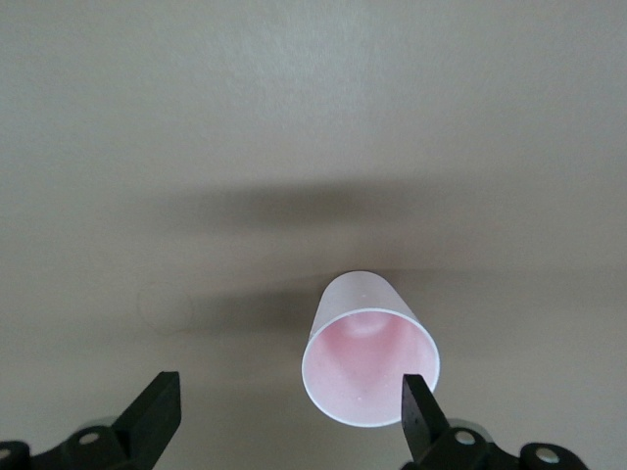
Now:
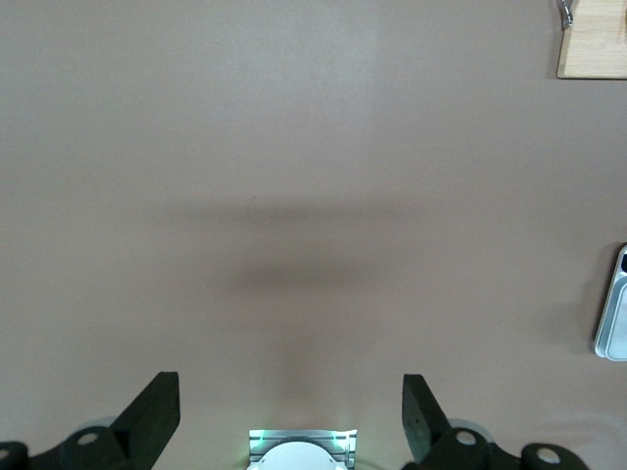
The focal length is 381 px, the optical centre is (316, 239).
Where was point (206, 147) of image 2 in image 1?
[33, 196]
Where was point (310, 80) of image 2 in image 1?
[226, 41]
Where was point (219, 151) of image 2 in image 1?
[62, 202]
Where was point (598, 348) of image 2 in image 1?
out of view
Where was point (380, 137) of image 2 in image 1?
[388, 151]
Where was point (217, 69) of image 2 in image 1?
[22, 28]
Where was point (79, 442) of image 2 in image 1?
on the gripper
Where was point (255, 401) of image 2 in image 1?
out of view
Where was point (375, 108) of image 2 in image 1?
[374, 90]
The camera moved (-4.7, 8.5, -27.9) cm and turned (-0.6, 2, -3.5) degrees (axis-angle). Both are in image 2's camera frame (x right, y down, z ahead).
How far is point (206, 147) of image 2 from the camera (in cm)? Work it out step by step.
Match in image 1: (33, 196)
Lens distortion: small
With the camera's turn undone = (33, 196) rotated by (0.6, -2, 3.5) degrees = (15, 173)
Shift in x = 15 - 206 = -191 px
Pixels from centre = 15 - 316 = -301 px
Depth = (focal length * move right - pixels from centre * move ahead) / shift = (381 * (-4.7) - (-301) * (-27.9)) / (-191) = (-1790.7 - 8397.9) / (-191) = -10188.6 / (-191) = 53.3 cm
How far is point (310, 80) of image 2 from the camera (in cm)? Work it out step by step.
Match in image 1: (226, 41)
Lens distortion: small
With the camera's turn undone = (226, 41) rotated by (0.6, -2, 3.5) degrees = (224, 29)
Shift in x = 224 - 310 = -86 px
Pixels from centre = 224 - 316 = -92 px
Depth = (focal length * move right - pixels from centre * move ahead) / shift = (381 * (-4.7) - (-92) * (-27.9)) / (-86) = (-1790.7 - 2566.8) / (-86) = -4357.5 / (-86) = 50.7 cm
